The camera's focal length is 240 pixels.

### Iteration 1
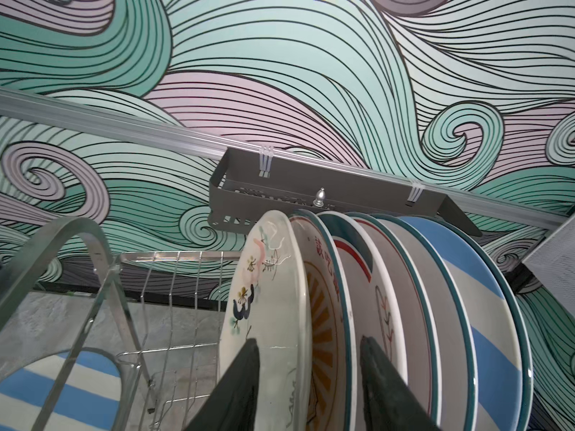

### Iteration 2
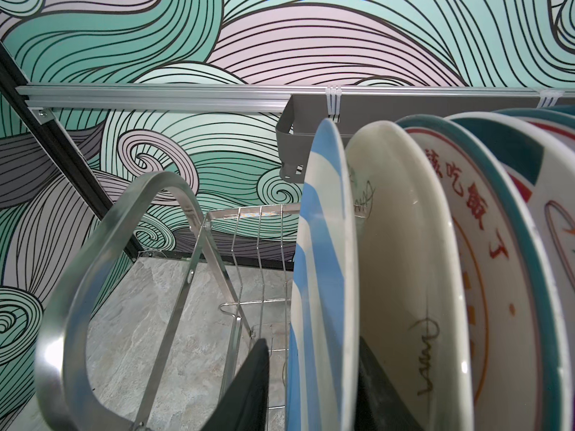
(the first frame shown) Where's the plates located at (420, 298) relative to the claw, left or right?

Right

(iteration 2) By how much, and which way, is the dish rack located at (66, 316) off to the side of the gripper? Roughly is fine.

0.11 m to the left

